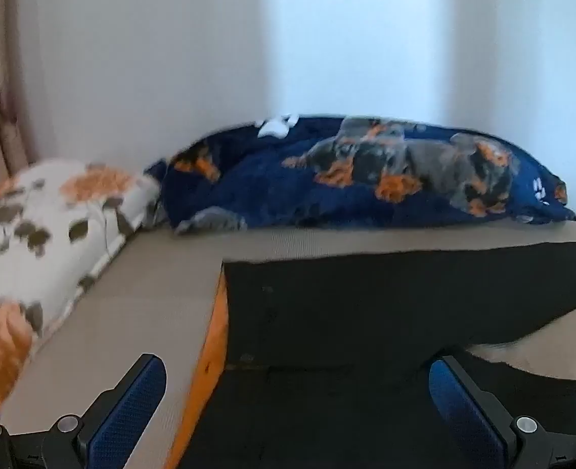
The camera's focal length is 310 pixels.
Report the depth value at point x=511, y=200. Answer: Roughly 498 millimeters.
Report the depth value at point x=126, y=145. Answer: Roughly 675 millimeters.
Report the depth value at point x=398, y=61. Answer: Roughly 549 millimeters.
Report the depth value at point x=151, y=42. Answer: Roughly 562 millimeters.
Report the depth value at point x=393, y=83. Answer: Roughly 572 millimeters.
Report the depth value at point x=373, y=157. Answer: Roughly 542 millimeters.
